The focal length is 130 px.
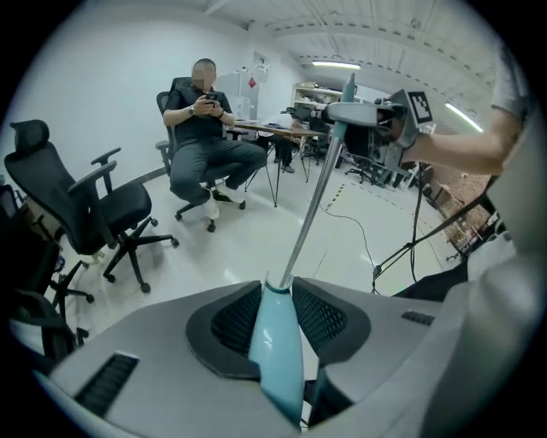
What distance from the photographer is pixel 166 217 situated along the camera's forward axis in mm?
1033

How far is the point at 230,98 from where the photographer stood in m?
1.02

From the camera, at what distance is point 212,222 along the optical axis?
979 mm

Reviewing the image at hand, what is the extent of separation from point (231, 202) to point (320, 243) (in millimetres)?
978

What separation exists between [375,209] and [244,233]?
186.6 cm

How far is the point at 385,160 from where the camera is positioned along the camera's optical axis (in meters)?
0.17

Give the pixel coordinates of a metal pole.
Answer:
(312,215)

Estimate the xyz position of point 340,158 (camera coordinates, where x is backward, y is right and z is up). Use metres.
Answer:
(-2.727, 1.559, 1.348)

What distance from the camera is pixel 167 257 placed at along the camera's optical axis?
2.488 feet

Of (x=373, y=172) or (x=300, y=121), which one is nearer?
(x=300, y=121)

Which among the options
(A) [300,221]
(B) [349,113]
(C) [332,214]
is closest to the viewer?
(B) [349,113]

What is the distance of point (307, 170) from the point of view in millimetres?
2301

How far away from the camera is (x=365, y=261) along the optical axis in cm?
94.7

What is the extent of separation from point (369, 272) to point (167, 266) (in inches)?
60.80

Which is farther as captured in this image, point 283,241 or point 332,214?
point 332,214

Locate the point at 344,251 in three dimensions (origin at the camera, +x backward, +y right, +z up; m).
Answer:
(-1.015, 0.597, -0.311)

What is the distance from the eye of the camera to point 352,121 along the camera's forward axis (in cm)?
14.7

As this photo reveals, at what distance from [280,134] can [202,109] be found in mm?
559
